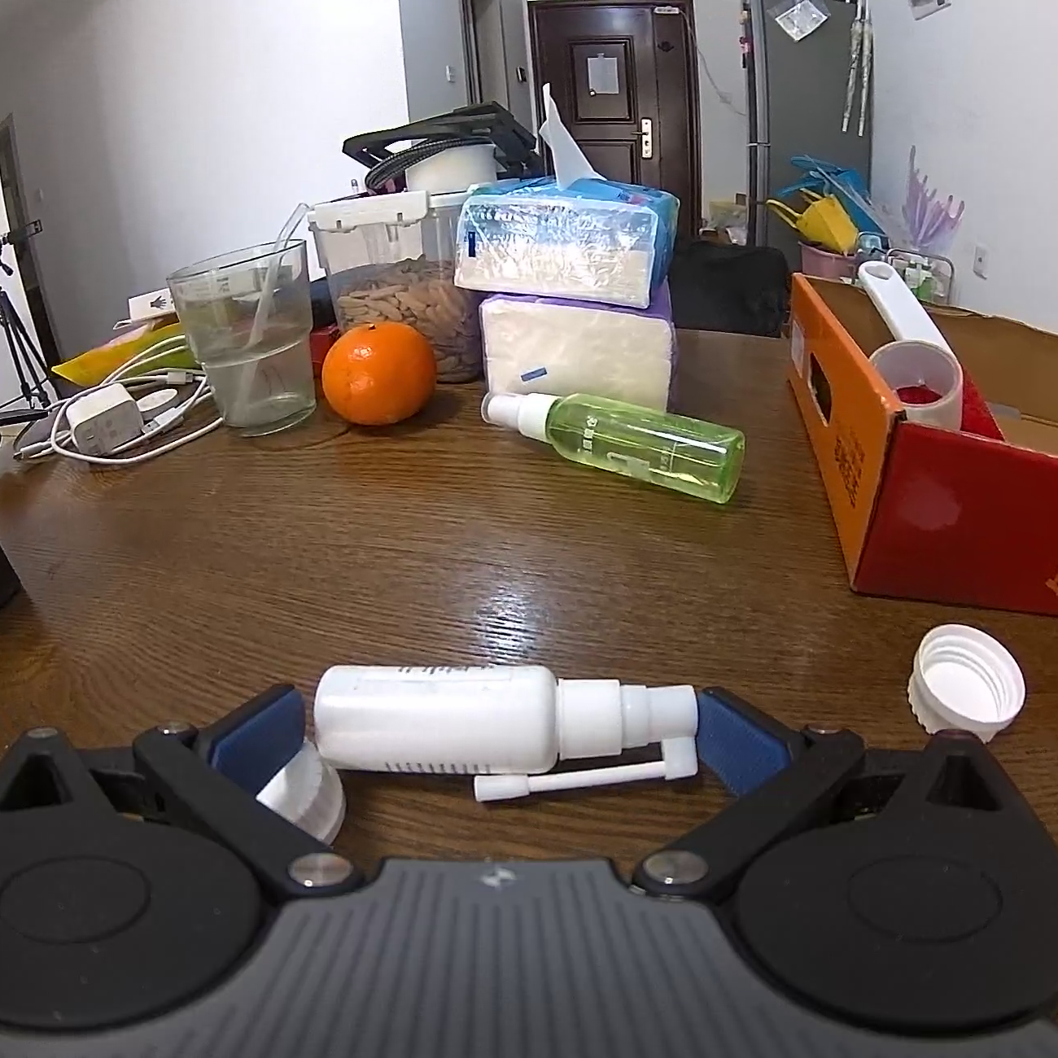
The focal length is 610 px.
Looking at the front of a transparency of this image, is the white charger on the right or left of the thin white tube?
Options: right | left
left
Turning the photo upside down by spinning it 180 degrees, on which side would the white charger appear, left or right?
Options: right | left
right
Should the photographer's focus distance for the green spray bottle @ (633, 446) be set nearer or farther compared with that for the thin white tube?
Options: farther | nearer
farther
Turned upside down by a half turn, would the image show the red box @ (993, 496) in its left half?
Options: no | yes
yes
